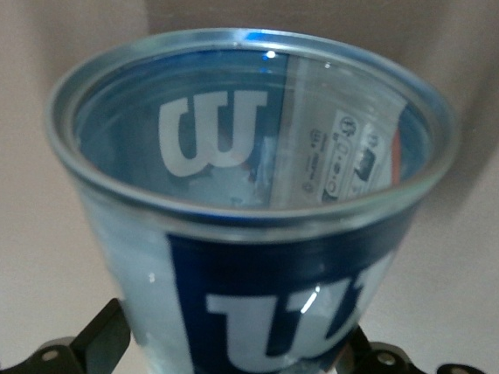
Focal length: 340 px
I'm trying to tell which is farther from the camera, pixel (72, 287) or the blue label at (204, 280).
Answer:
pixel (72, 287)
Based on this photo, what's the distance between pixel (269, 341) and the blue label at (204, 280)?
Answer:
approx. 2.9 centimeters
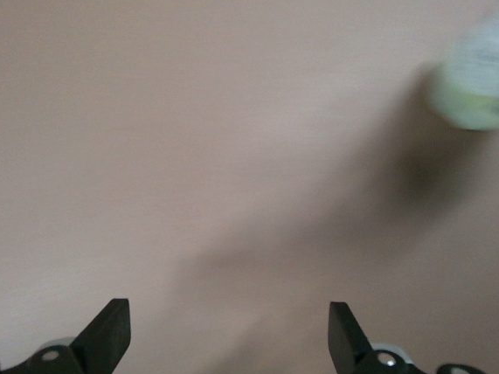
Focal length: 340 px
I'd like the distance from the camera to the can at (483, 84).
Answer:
approx. 22.2 centimeters
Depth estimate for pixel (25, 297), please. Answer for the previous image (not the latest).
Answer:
approx. 21.4 centimeters
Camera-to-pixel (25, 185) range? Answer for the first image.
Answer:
approx. 14.8 centimeters
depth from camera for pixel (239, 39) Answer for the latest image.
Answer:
approx. 25.5 centimeters
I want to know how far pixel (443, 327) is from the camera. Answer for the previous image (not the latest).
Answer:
approx. 18.1 centimeters
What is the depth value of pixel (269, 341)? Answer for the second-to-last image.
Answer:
approx. 9.3 centimeters
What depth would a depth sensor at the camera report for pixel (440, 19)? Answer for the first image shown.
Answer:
approx. 8.9 centimeters
